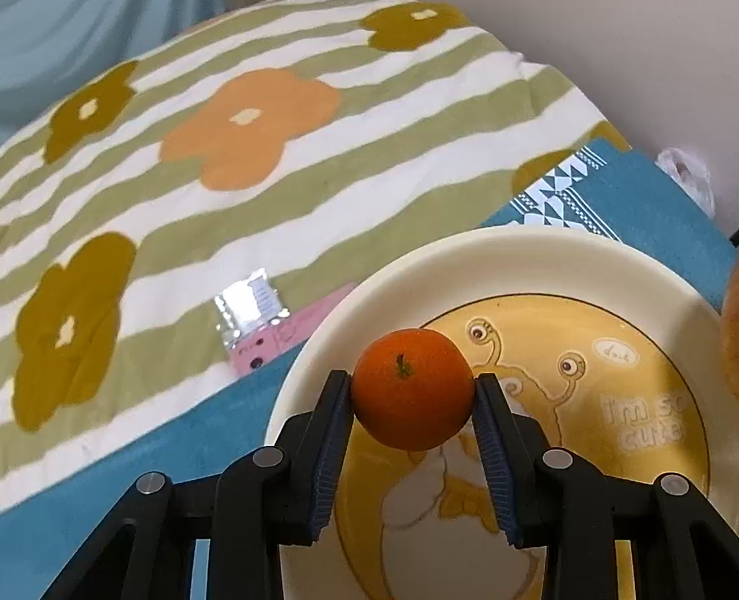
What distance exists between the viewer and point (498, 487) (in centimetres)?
7.9

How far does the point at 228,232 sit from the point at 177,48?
581mm

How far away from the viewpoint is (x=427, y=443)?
10.7 centimetres

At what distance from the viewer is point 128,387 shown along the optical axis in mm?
363

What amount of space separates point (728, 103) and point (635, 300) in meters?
0.613

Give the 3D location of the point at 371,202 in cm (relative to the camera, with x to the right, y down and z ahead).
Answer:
(0.2, -11.3, 45.5)

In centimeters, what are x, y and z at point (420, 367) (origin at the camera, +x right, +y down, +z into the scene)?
(1.3, 1.8, 10.5)

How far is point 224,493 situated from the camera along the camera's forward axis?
6.9 cm

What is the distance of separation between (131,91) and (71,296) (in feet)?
1.563

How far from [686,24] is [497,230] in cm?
65.6

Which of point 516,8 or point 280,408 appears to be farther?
point 516,8

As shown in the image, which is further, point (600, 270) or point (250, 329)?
point (250, 329)

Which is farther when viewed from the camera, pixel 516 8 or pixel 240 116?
pixel 516 8

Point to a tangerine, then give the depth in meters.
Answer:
(413, 387), 0.103 meters

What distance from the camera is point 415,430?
104 mm

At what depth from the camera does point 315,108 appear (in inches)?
21.73

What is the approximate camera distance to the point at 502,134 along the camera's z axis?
1.561 ft

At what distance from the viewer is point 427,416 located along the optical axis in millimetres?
103

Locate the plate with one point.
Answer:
[308, 399]
